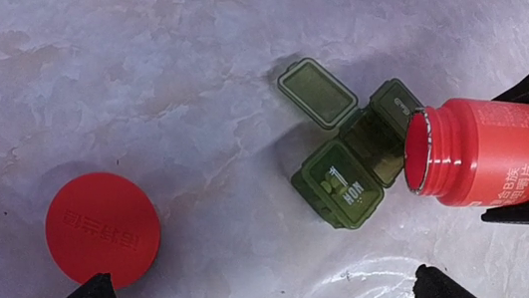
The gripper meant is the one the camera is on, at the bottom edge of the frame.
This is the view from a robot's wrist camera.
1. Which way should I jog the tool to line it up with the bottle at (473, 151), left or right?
right
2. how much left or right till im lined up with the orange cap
68 millimeters left
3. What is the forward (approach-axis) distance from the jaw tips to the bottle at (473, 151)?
around 44 millimeters
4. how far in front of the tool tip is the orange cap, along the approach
around 40 millimeters
